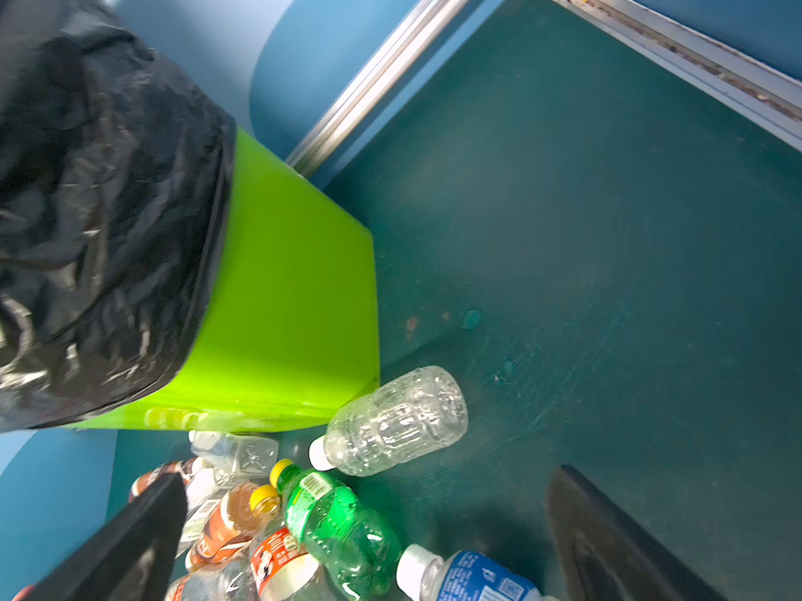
Prompt: Say the gripper slides left. Does it end up farther from the bin at (284, 356)? Answer yes or no.
Response: no

Prompt: From the green bottle at (342, 532) to the bin at (284, 356): what is the 3D move in camera-relative left/right, up/down and forward/back? Round it.
Response: left 5 centimeters, then up 14 centimeters, then forward 0 centimeters

